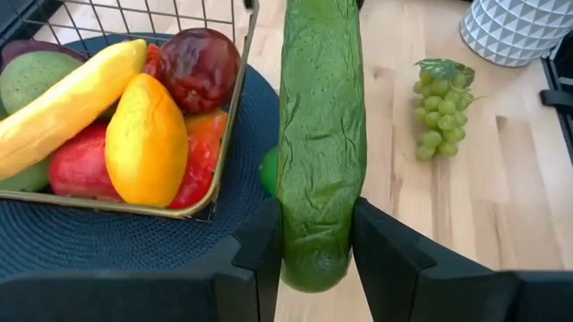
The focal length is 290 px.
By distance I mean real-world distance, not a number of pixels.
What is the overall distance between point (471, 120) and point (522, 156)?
0.07 metres

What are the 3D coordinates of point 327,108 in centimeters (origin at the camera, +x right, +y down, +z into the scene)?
(1.3, -1.9, 10.0)

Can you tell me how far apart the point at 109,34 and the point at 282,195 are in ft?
1.40

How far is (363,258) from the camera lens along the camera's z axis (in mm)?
88

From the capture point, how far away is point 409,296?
0.06 meters

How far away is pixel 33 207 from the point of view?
0.911 feet

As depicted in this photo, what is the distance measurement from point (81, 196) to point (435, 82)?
370 millimetres

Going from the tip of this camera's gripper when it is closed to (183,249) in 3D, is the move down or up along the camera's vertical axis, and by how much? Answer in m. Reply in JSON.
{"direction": "down", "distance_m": 0.062}

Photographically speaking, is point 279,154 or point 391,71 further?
point 391,71

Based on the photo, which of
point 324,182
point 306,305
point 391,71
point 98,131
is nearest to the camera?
point 324,182

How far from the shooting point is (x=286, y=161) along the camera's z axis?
98 millimetres

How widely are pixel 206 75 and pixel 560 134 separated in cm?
45.6

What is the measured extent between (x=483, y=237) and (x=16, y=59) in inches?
18.28

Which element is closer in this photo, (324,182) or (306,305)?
(324,182)

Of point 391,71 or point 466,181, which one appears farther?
point 391,71

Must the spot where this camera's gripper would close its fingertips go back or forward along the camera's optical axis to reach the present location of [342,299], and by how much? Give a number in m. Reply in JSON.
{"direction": "forward", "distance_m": 0.158}

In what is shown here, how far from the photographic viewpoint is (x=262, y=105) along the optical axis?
14.08 inches

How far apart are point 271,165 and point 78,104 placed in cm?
15.7

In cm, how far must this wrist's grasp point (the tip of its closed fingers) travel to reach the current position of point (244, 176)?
21.1

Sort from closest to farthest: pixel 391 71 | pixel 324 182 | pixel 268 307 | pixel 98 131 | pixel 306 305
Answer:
pixel 268 307
pixel 324 182
pixel 98 131
pixel 306 305
pixel 391 71

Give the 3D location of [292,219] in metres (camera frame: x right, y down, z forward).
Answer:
(0.001, 0.018, 0.094)

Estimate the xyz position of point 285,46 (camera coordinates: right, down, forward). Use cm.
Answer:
(-0.1, -4.5, 11.1)

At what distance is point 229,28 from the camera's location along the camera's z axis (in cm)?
42.0

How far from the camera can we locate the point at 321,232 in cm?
9.4

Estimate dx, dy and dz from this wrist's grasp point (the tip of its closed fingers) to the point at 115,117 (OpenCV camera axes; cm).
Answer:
(-13.8, -5.3, 10.2)

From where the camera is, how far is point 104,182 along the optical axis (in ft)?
0.74

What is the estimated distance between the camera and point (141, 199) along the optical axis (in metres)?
0.19
